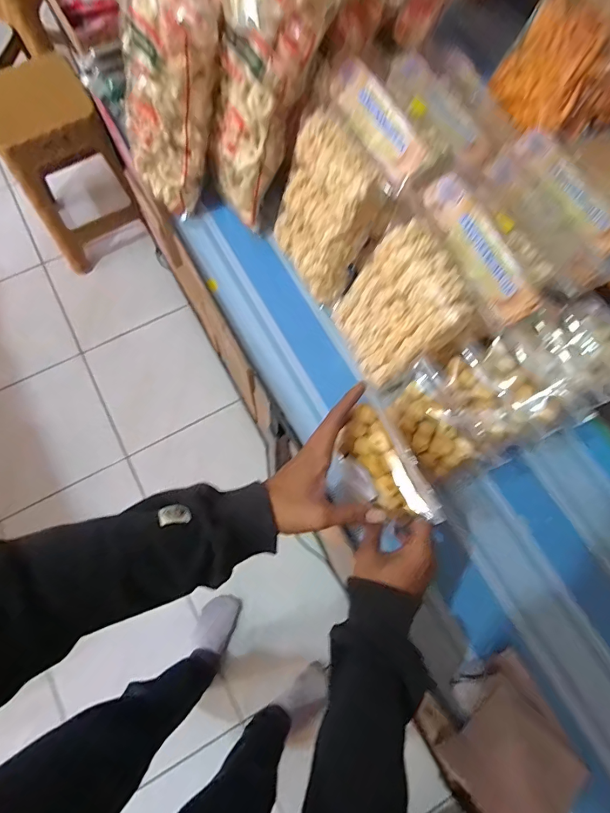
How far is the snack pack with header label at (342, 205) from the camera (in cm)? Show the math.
Edge pixels: (361, 127), (318, 302)
Real size ~ 24.5 cm
Size in the image = sqrt((361 - 318)**2 + (302 - 127)**2) = 180 px
Focal length ~ 430 px
Distance = focal length * real size / size in the image = 430 * 24.5 / 180 = 58.5 cm
